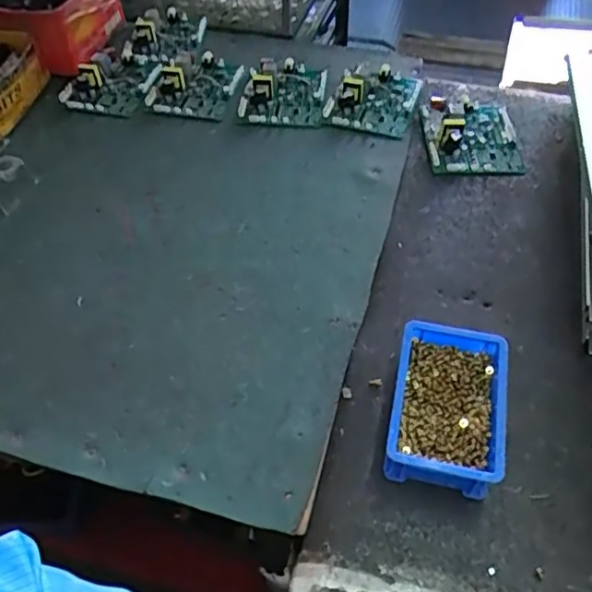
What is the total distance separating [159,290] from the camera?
70.3 centimetres

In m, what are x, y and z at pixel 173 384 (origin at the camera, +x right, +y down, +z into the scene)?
(-0.129, 0.094, 0.629)

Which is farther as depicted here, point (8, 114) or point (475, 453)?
point (8, 114)

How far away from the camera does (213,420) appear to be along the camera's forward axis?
595mm

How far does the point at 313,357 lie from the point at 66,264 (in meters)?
0.345

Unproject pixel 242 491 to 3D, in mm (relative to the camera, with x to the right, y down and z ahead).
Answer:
(-48, 179, 544)

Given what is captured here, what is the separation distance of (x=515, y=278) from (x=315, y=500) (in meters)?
0.360

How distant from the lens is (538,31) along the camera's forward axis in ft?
4.603

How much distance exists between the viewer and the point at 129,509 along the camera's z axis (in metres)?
0.962

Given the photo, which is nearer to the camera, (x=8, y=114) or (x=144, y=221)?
(x=144, y=221)

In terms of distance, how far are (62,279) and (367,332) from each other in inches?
15.18

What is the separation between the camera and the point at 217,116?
35.22 inches

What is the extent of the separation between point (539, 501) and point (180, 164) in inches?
24.17

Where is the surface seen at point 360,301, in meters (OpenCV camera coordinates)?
(0.073, 0.007, 0.680)

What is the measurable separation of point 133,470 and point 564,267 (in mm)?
539

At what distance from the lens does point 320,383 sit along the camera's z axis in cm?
61.6

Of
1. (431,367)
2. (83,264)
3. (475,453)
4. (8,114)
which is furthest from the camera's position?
(8,114)

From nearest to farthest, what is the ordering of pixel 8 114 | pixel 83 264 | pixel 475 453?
pixel 475 453
pixel 83 264
pixel 8 114

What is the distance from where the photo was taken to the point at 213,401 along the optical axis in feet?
1.991

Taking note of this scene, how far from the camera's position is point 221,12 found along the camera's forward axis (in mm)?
1662

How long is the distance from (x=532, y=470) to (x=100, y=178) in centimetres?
67.5

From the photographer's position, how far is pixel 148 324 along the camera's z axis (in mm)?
674
